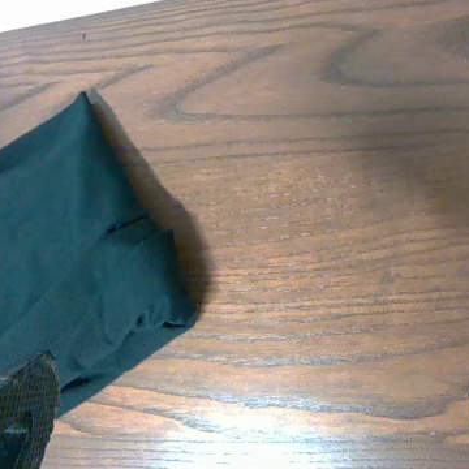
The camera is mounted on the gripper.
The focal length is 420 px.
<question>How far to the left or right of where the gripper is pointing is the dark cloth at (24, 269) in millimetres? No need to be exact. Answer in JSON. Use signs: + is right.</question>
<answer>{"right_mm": -187}</answer>
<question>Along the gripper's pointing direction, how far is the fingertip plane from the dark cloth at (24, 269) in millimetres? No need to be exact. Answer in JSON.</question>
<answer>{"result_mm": 210}</answer>
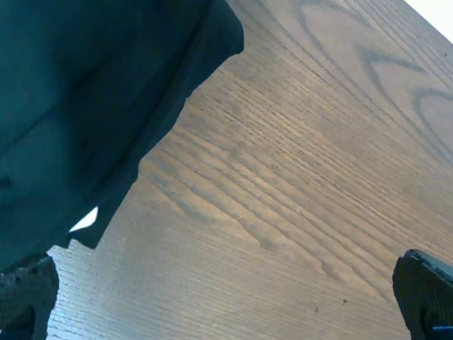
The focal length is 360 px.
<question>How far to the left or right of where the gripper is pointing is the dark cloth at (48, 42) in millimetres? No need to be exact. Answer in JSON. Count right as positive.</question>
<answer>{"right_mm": -97}</answer>
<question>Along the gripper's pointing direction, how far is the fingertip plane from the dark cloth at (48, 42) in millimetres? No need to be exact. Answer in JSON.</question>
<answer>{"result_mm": 129}</answer>
